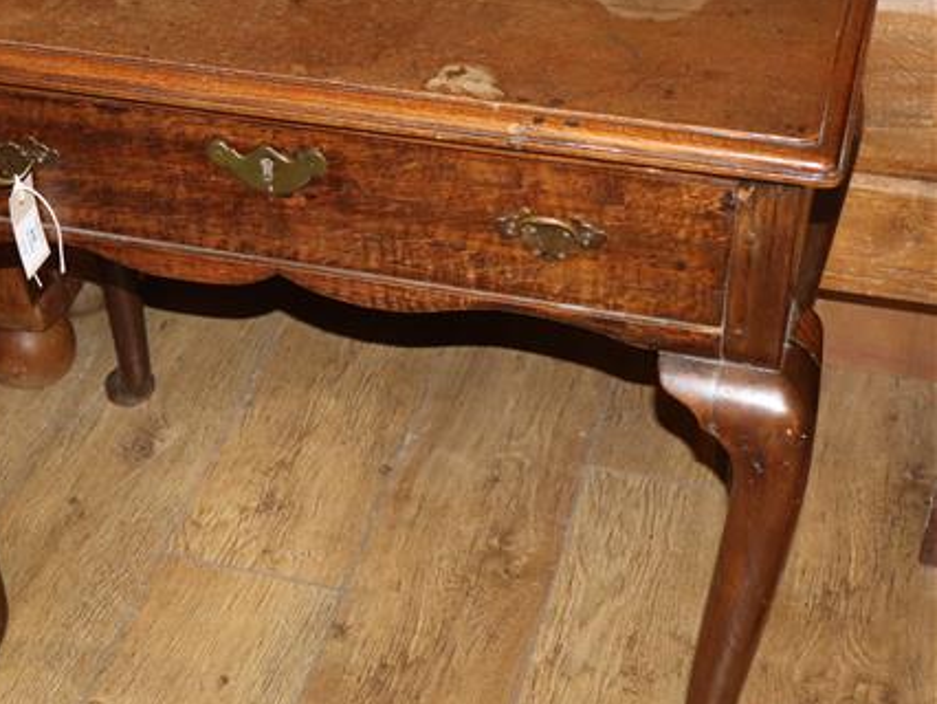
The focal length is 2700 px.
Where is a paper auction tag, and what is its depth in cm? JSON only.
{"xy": [27, 227], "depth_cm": 195.4}
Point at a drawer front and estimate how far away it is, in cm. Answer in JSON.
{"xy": [333, 207], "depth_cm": 189.8}
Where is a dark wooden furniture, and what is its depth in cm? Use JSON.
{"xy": [377, 115], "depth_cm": 181.5}
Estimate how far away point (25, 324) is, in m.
2.59
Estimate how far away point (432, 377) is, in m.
2.66
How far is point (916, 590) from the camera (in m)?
2.40
